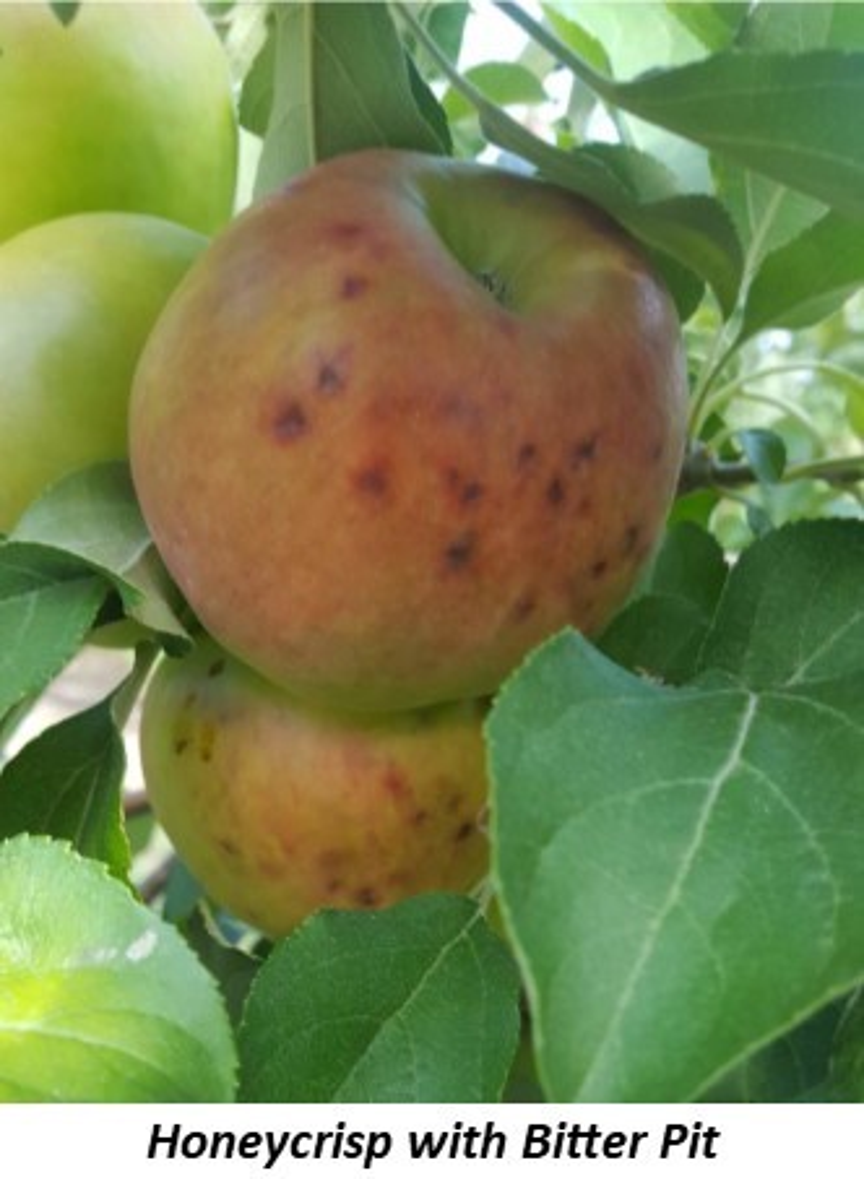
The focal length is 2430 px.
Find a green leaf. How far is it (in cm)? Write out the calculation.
Pixel: (383, 1008)
Opposite edges: (240, 1037), (516, 985)
Size in the image = sqrt((516 - 240)^2 + (1037 - 985)^2) = 281 px
Real size ≈ 4.1 cm
Depth = focal length * real size / size in the image = 2430 * 4.1 / 281 = 35.5 cm
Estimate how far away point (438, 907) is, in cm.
37.2
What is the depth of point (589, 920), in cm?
29.0
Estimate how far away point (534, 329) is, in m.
0.340
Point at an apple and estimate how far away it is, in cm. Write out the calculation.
Pixel: (407, 425)
Opposite edges: (204, 623), (615, 227)
Size in the image = sqrt((615 - 204)^2 + (623 - 227)^2) = 571 px
Real size ≈ 8.1 cm
Depth = focal length * real size / size in the image = 2430 * 8.1 / 571 = 34.5 cm
